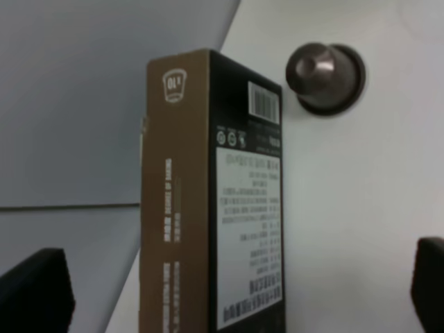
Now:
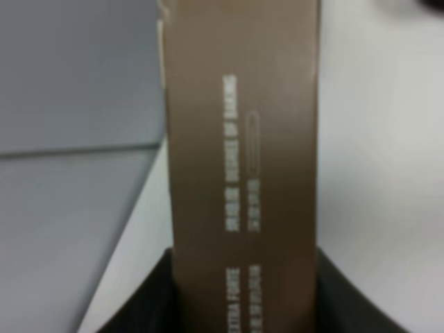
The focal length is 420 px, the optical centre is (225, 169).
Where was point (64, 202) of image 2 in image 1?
[87, 246]
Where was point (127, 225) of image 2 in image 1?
[133, 267]
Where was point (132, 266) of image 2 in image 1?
[136, 298]
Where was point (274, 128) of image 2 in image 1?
[186, 184]
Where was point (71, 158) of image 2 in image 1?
[92, 215]
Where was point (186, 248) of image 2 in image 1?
[143, 252]
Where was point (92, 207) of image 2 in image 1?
[107, 251]
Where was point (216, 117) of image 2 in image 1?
[157, 180]
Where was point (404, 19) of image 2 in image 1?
[295, 121]
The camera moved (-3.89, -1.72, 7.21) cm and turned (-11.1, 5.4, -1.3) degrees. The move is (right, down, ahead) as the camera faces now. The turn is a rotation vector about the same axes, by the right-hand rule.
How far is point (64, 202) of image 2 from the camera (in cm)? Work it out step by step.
Same point in image 1: (87, 246)
Lens distortion: small
Corrected for the turn = (87, 246) rotated by (11.1, -5.4, 1.3) degrees = (43, 161)
Disparity in y = 161 - 202 = -41 px
Pixels from centre = 161 - 169 = -8 px
Depth = (focal length * move down - pixels from centre * move ahead) / disparity = (420 * (-1.72) - (-8) * 7.21) / (-41) = (-722.4 - (-57.68)) / (-41) = -664.72 / (-41) = 16.2 cm
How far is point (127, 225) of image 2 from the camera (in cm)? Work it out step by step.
Same point in image 1: (133, 267)
Lens distortion: small
Corrected for the turn = (133, 267) rotated by (11.1, -5.4, 1.3) degrees = (92, 183)
Disparity in y = 183 - 225 = -42 px
Pixels from centre = 183 - 169 = 14 px
Depth = (focal length * move down - pixels from centre * move ahead) / disparity = (420 * (-1.72) - 14 * 7.21) / (-42) = (-722.4 - 100.94) / (-42) = -823.34 / (-42) = 19.6 cm
